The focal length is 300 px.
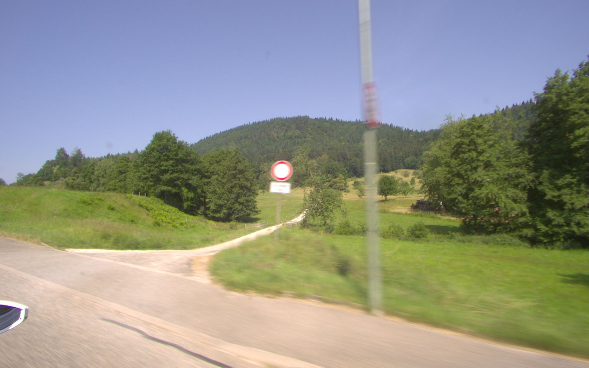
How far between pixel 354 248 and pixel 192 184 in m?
54.0

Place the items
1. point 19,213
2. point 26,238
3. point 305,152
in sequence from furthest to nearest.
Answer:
point 305,152 > point 19,213 > point 26,238

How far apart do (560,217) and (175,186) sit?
218 ft

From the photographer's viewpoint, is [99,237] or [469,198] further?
[469,198]

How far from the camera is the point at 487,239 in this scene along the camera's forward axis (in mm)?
33231

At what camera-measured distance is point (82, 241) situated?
9.77 meters

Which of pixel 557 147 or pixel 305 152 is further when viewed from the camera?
pixel 305 152

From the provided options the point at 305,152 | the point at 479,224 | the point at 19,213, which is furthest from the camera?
the point at 305,152

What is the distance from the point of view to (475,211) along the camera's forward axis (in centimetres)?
3435

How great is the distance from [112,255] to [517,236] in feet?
123

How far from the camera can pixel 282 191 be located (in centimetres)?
906

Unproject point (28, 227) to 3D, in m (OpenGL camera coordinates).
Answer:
(-10.24, -1.39, -11.58)

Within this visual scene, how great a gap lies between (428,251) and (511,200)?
13.1m

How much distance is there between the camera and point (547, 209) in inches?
1185

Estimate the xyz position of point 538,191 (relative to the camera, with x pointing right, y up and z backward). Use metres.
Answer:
(26.45, -0.16, -32.75)

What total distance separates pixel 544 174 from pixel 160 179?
211ft

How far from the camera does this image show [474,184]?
36.3 metres

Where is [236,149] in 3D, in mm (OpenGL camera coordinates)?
(-14473, 9446, -74174)

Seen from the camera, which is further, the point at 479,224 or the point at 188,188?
the point at 188,188

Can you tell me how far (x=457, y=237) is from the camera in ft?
117

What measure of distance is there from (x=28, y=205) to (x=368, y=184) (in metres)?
26.6

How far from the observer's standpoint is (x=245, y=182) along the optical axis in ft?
237

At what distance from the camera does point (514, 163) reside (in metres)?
33.2
